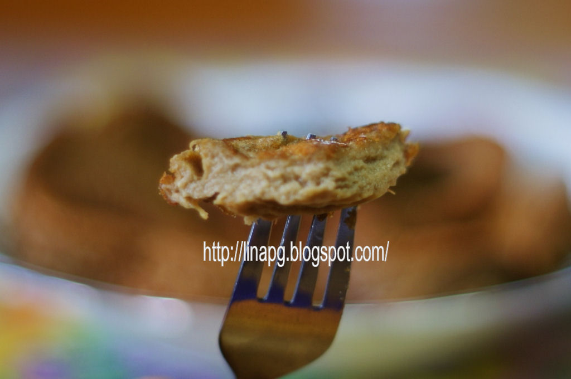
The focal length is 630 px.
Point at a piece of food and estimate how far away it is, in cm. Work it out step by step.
Pixel: (289, 170)
Edges: (159, 186), (415, 155)
Apparent span = sqrt((415 - 159)^2 + (186 - 155)^2) = 258 px
Real span: about 4.7 cm
Distance = focal length * real span / apparent span = 630 * 4.7 / 258 = 11.5 cm
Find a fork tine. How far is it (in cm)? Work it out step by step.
Pixel: (341, 266)
Edges: (332, 308), (352, 207)
Apparent span = sqrt((352 - 332)^2 + (308 - 207)^2) = 103 px
Real span: about 2.1 cm
Distance = focal length * real span / apparent span = 630 * 2.1 / 103 = 12.8 cm
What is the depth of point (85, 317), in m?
0.135
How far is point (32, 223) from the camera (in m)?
0.171
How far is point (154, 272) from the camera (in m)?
0.161
